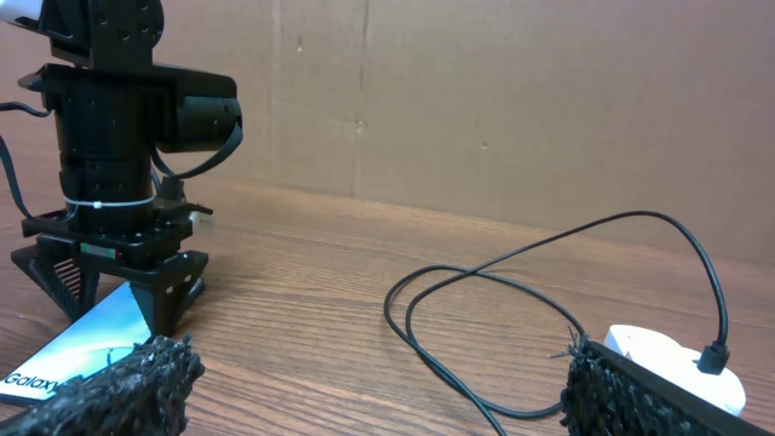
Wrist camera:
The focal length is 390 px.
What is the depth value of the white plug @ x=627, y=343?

34.2 cm.

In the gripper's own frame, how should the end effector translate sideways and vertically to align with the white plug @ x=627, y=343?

Right 21.3 cm / down 17.2 cm.

